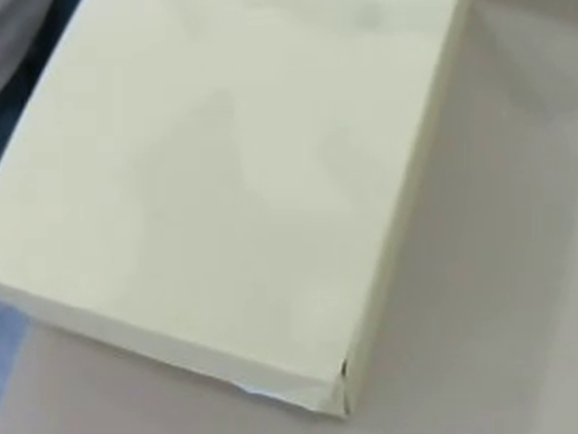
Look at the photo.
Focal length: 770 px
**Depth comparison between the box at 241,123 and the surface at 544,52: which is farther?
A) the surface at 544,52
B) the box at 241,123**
A) the surface at 544,52

